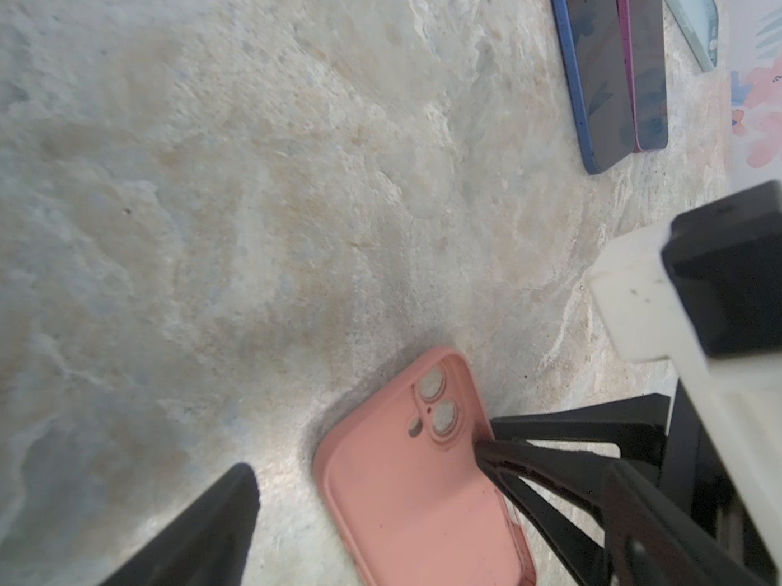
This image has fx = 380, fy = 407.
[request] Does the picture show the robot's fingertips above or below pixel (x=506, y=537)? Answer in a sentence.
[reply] The robot's fingertips appear above pixel (x=506, y=537) in the picture.
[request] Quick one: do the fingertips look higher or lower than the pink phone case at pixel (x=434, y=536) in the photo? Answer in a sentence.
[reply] In the photo, the fingertips appear higher than the pink phone case at pixel (x=434, y=536).
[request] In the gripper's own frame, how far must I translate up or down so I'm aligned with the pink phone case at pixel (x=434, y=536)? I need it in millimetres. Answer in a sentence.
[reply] The TCP, moving up or down in the gripper frame to center on the pink phone case at pixel (x=434, y=536), needs to go 88 mm down.
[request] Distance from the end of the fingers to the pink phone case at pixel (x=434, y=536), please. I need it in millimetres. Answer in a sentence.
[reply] Measured from the fingertips, the pink phone case at pixel (x=434, y=536) is 96 mm away.
